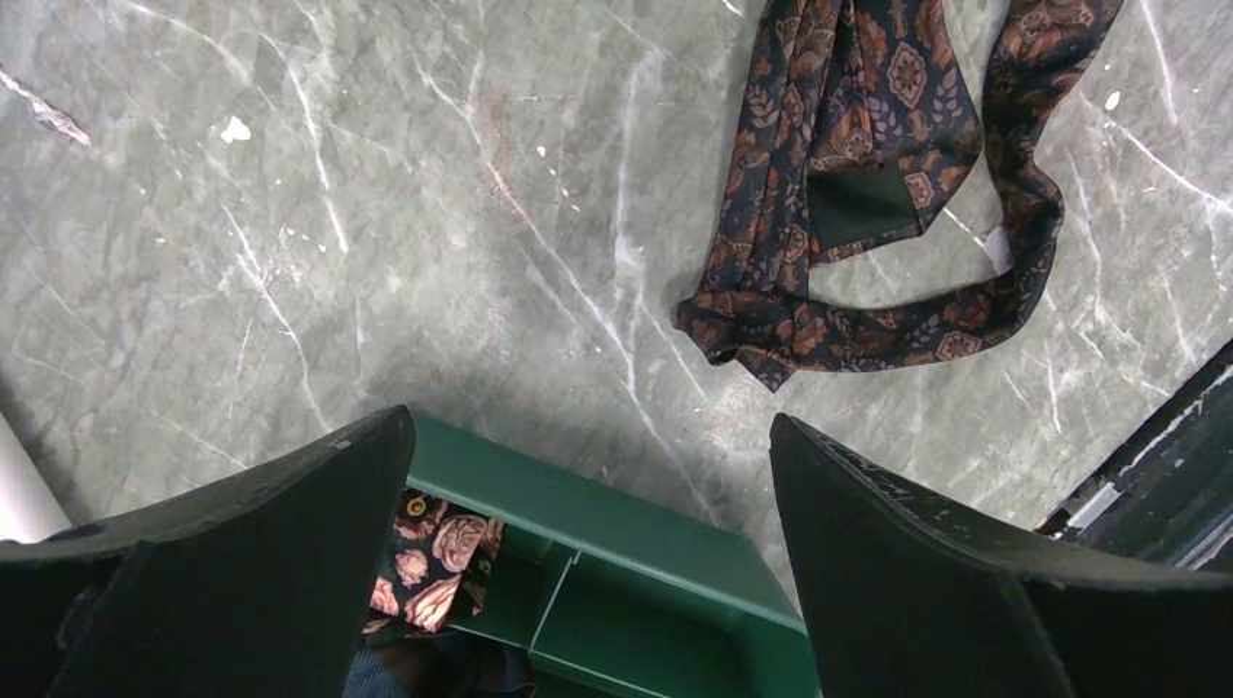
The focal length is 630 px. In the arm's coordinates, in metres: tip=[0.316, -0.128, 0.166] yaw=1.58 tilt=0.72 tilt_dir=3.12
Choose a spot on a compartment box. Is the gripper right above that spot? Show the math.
Compartment box: at (655, 567)
Going straight down, the gripper lands at: (596, 335)
Gap right in the image: about 0.023 m
Gap up in the image: about -0.078 m
Image right, in the arm's axes = (cos(yaw), sin(yaw)) = (cos(1.58), sin(1.58)) = (-0.009, 1.000)
Image up, in the arm's axes = (-sin(yaw), cos(yaw)) = (-1.000, -0.009)
Move = gap right * image right + gap up * image up = 0.023 * (-0.009, 1.000) + (-0.078) * (-1.000, -0.009) = (0.078, 0.024) m
New position = tip + move = (0.316, -0.128) + (0.078, 0.024) = (0.394, -0.104) m
Length of the move = sqrt(0.078^2 + 0.024^2) = 0.082 m
Lined up (within 0.02 m)? 0.082 >= 0.02, so no
